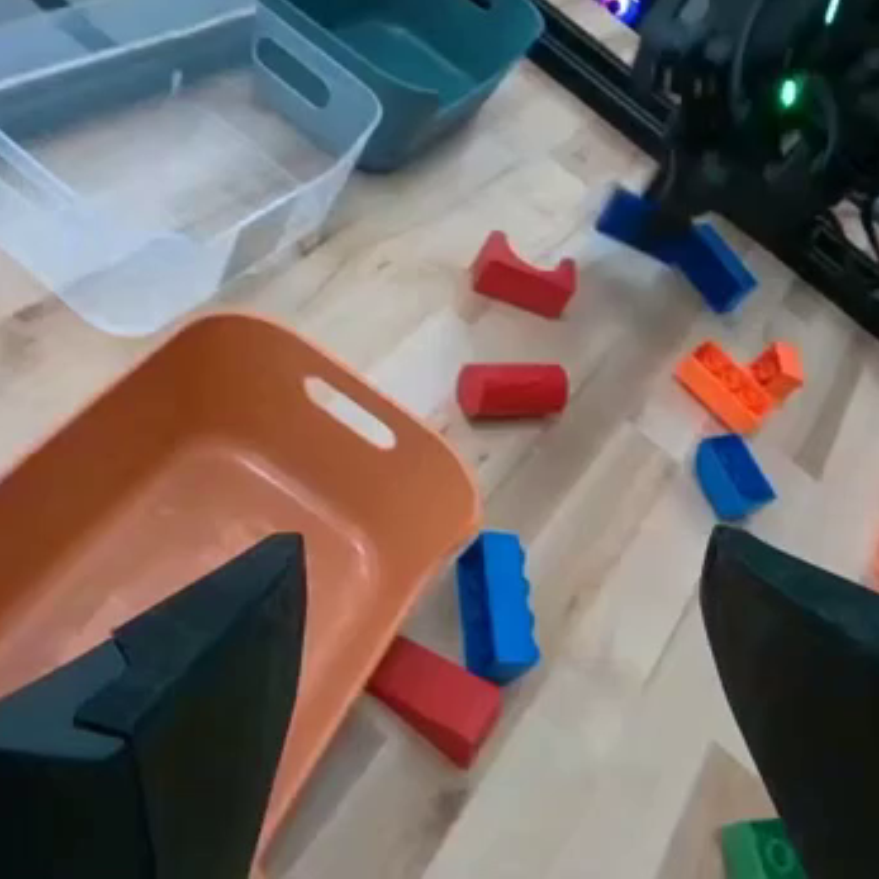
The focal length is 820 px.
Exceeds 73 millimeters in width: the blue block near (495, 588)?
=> no
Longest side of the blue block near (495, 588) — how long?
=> 69 millimeters
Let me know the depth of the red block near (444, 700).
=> 351 millimeters
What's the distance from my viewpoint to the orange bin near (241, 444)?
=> 389 millimeters
